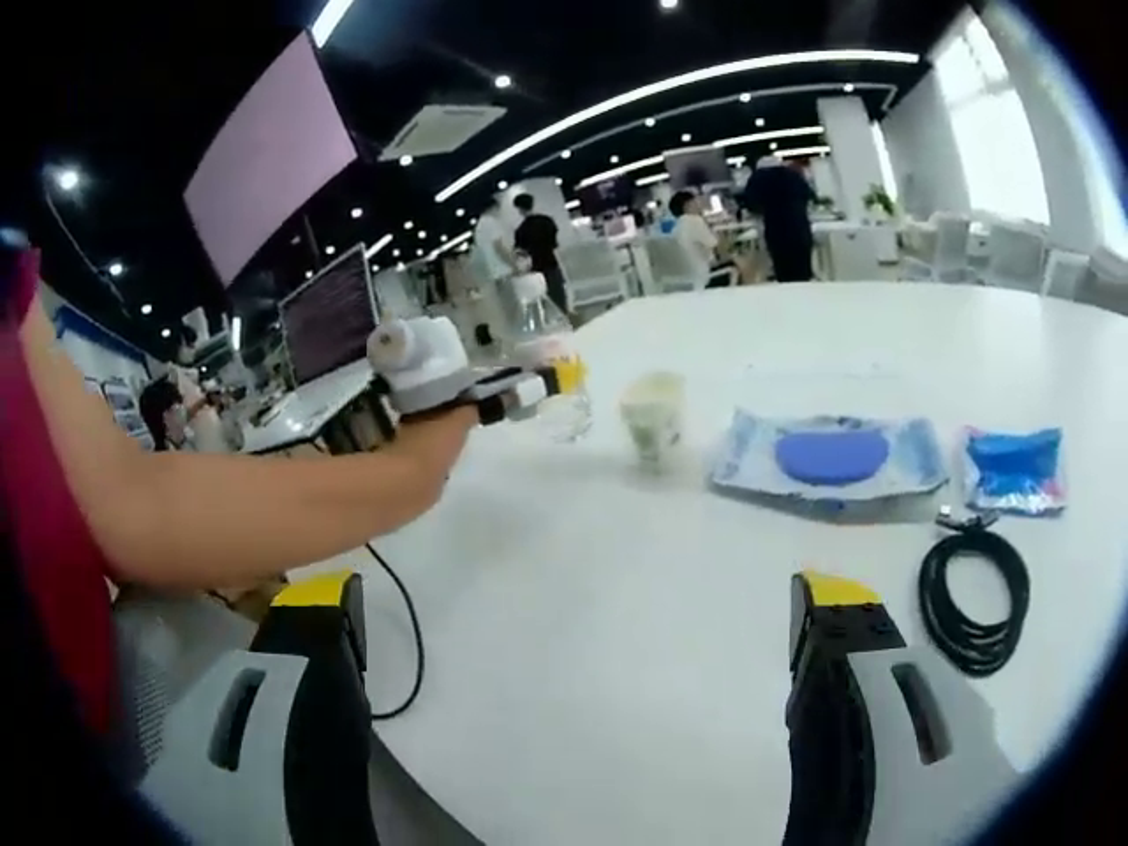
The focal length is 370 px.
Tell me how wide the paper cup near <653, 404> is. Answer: ~2.1 in.
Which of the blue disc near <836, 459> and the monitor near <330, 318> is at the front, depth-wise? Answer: The blue disc.
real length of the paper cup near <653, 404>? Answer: ~3.7 in.
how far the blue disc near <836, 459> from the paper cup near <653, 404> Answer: ~6.8 in.
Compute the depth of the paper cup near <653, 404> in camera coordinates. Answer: ~12.6 in.
